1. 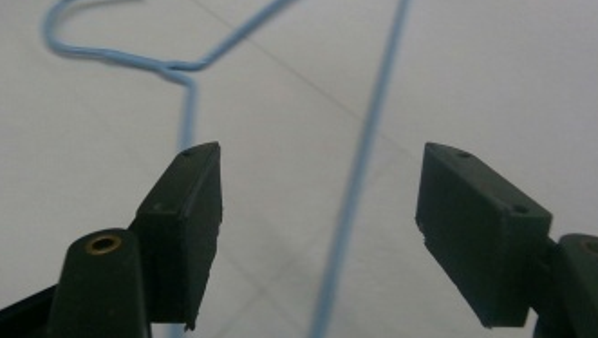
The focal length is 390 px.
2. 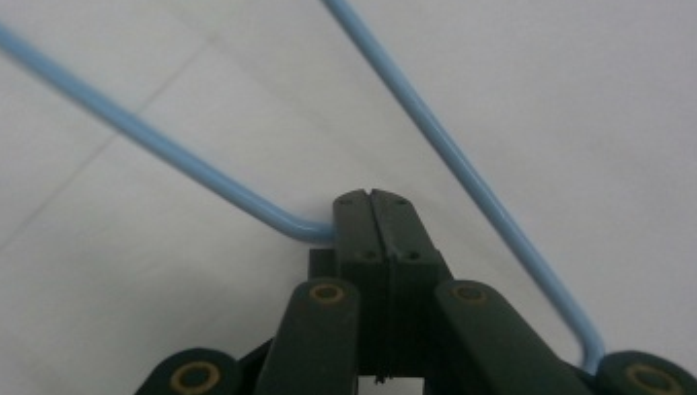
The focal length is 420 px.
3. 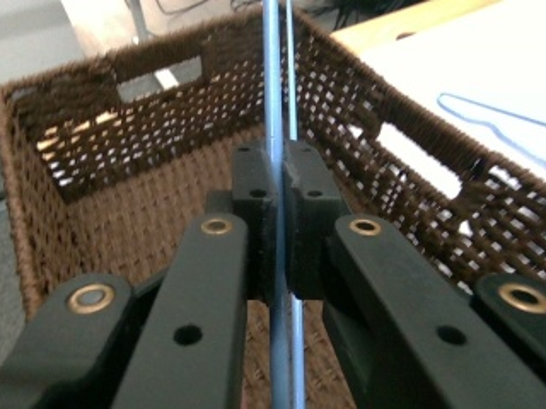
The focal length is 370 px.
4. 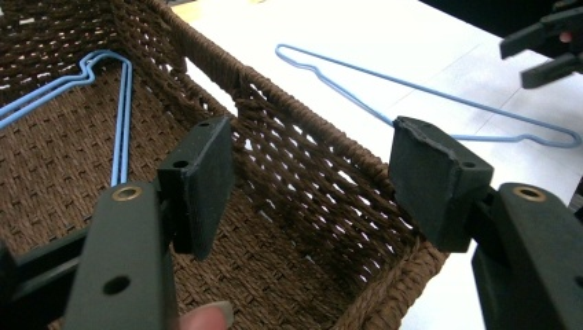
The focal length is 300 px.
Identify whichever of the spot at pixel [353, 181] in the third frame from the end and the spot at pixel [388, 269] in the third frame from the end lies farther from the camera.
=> The spot at pixel [353, 181] in the third frame from the end is further away.
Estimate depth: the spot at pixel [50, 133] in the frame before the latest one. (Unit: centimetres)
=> Around 29.6 cm.
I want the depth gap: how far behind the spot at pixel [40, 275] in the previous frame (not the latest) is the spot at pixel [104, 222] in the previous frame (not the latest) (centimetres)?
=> Something like 14.7 cm.
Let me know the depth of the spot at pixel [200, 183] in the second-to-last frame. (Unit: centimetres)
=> Its depth is about 35.4 cm.
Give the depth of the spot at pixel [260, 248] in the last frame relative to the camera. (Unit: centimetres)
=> That's 22.8 cm.
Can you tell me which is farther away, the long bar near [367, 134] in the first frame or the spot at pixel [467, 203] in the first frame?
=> the long bar near [367, 134] in the first frame
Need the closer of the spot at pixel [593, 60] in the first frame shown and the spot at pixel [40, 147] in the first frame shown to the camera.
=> The spot at pixel [40, 147] in the first frame shown, I think.
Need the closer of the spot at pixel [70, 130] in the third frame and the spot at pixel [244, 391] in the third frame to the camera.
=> The spot at pixel [244, 391] in the third frame, I think.
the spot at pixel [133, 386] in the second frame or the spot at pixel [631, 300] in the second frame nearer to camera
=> The spot at pixel [133, 386] in the second frame sits closer.
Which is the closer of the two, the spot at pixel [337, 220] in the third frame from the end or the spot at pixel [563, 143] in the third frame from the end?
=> The spot at pixel [337, 220] in the third frame from the end, by the look of it.
